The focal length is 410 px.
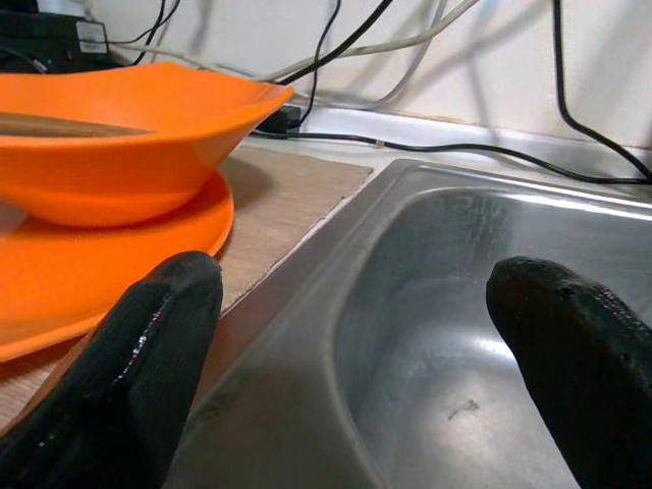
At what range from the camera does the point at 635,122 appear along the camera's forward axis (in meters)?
0.412

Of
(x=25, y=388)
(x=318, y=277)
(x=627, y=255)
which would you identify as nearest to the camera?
(x=25, y=388)

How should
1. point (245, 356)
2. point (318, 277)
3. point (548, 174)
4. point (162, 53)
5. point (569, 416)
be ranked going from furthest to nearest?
point (162, 53) > point (548, 174) > point (318, 277) > point (245, 356) > point (569, 416)

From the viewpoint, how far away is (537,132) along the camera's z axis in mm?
444

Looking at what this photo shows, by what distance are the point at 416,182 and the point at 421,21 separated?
200 millimetres

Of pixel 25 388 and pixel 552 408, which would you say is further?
pixel 25 388

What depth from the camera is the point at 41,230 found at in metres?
0.195

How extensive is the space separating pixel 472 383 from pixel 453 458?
87 millimetres

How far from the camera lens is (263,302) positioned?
167 millimetres

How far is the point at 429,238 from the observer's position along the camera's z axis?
1.181ft

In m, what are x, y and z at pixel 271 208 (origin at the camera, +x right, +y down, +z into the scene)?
(-0.035, -0.020, 0.265)

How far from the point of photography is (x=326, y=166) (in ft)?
1.237

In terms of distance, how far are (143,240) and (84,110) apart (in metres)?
0.126

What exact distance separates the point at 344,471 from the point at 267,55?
0.502 meters

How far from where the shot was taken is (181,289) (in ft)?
0.254

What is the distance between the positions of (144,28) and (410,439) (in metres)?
0.594

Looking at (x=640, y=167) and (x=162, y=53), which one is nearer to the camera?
(x=640, y=167)

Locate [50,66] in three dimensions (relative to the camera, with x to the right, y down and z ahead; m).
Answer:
(-0.333, -0.208, 0.490)

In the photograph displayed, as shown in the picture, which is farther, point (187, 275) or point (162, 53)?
point (162, 53)

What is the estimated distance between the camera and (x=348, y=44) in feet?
1.332

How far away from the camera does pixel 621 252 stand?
0.359 meters

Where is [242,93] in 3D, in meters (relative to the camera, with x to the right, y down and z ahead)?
(-0.055, -0.096, 0.268)

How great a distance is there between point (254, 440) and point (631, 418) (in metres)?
0.082
